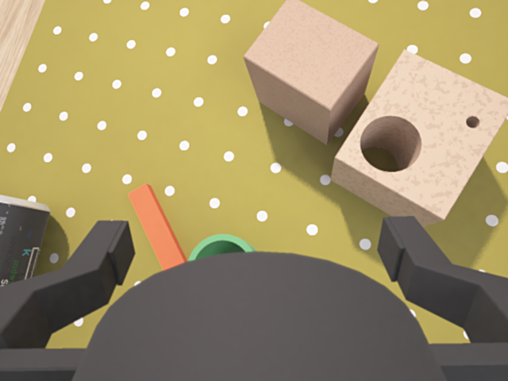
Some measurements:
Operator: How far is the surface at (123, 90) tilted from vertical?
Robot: approx. 90°
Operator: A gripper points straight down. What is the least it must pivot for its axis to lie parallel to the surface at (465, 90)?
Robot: approx. 90°
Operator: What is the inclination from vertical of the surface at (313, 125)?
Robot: approx. 0°
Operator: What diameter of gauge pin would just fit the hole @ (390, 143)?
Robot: approx. 35 mm
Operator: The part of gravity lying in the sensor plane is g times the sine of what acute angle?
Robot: approx. 14°
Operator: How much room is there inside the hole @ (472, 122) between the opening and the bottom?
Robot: approx. 12 mm
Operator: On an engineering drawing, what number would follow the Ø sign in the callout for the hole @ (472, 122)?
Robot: approx. 8 mm
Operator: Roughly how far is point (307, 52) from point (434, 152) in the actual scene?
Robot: approx. 97 mm
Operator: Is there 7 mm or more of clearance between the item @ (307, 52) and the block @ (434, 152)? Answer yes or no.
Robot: yes
